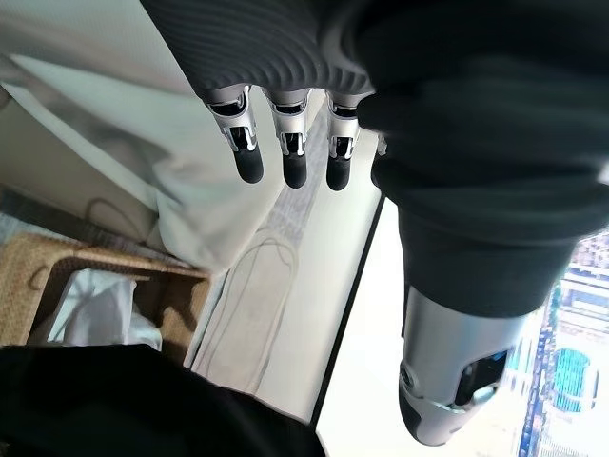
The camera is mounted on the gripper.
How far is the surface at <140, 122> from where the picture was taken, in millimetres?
about 273 mm
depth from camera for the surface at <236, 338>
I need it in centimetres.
about 101.2 cm
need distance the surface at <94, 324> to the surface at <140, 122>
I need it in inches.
about 12.4 in
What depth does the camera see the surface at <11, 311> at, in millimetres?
about 349 mm
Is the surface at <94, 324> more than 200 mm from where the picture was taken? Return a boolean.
true
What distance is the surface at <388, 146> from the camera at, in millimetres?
about 66 mm
